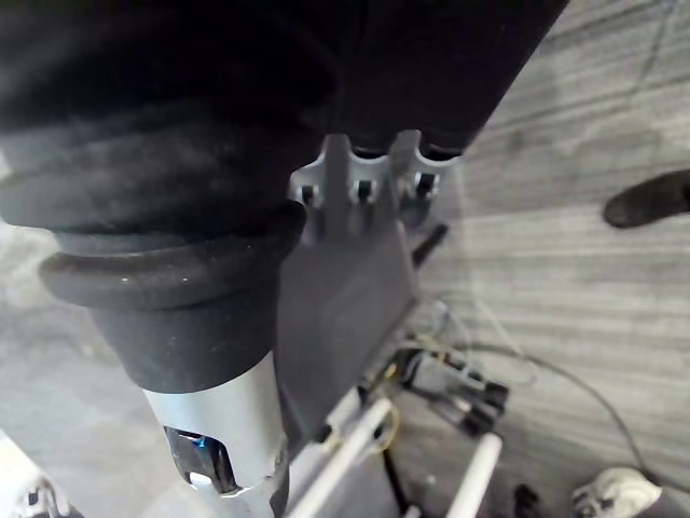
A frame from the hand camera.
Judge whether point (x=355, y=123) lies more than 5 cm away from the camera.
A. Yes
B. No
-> A. Yes
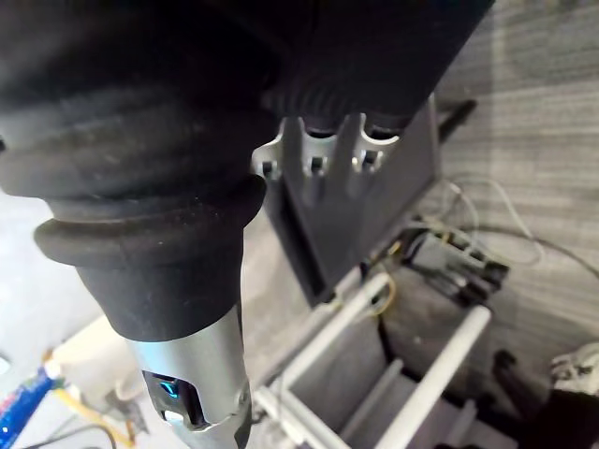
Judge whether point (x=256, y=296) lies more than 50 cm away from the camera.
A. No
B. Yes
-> B. Yes
